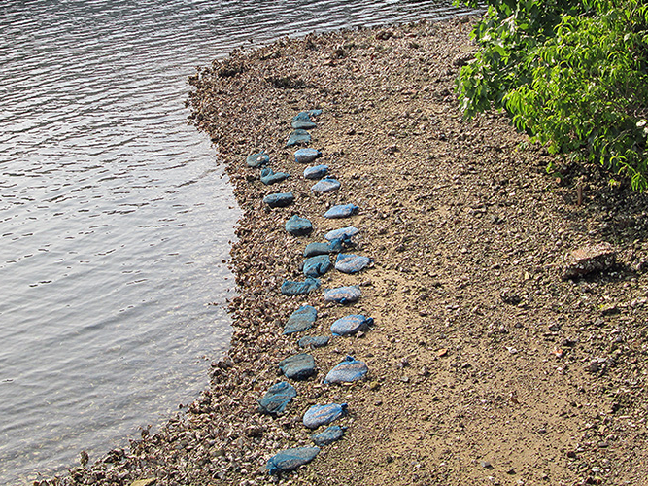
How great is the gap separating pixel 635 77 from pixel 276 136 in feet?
33.5

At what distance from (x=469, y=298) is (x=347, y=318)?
1.66 metres

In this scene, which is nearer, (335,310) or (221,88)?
(335,310)

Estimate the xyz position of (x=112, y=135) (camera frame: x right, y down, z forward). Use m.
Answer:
(-5.67, -2.88, 20.43)

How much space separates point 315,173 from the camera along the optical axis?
15741mm

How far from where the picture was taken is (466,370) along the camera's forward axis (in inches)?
359

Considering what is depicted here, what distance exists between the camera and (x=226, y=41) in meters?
29.4

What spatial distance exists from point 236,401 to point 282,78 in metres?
14.2

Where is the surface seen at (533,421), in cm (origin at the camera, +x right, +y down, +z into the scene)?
(217, 185, 814)

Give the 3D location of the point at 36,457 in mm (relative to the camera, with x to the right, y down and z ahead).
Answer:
(-3546, 2644, 9355)

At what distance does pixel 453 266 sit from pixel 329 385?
9.46ft

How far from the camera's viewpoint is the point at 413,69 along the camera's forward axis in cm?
2065

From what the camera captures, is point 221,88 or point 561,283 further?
point 221,88

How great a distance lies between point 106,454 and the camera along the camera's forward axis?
932 centimetres

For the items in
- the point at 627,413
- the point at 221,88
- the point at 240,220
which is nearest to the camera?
the point at 627,413

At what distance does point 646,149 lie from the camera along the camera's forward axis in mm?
9849

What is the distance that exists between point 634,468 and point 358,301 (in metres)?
4.68

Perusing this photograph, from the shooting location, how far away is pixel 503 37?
1218cm

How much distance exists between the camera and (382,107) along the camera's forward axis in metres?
18.4

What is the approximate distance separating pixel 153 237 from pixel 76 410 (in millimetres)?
5266

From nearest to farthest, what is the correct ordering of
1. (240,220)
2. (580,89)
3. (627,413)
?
(627,413) → (580,89) → (240,220)

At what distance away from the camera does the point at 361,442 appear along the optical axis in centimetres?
836

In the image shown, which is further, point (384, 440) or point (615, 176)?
point (615, 176)
